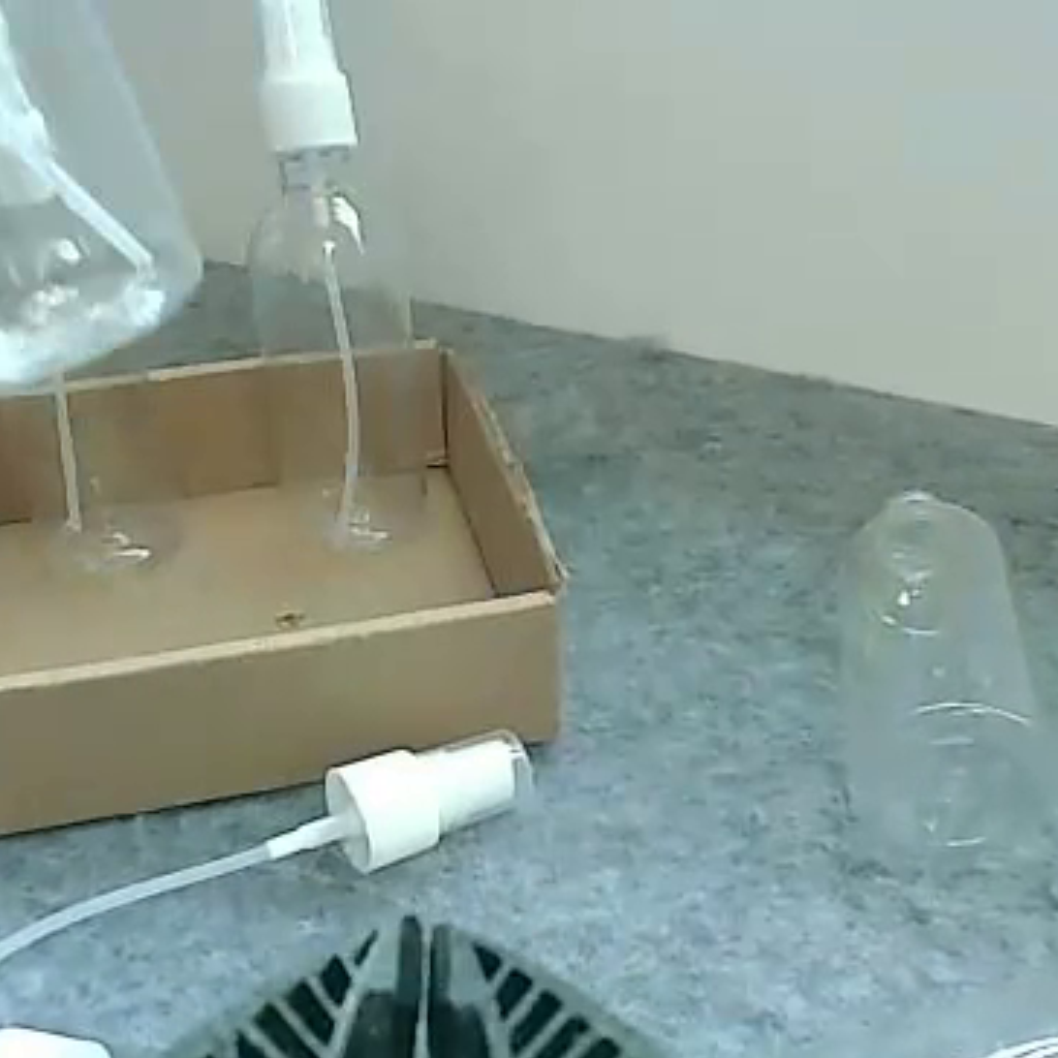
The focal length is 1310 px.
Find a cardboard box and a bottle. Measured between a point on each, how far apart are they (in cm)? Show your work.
Cardboard box: pixel (15, 690), depth ~ 26.4 cm
Bottle: pixel (332, 318), depth ~ 33.9 cm
Difference across the image ~ 11.0 cm
Depth difference = 33.9 - 26.4 = 7.5 cm
Total distance = sqrt(difference across the image**2 + depth difference**2) = sqrt(11.0**2 + 7.5**2) = 13.3 cm
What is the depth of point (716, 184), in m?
0.44
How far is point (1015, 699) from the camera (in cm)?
31.2
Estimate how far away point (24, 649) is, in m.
0.34
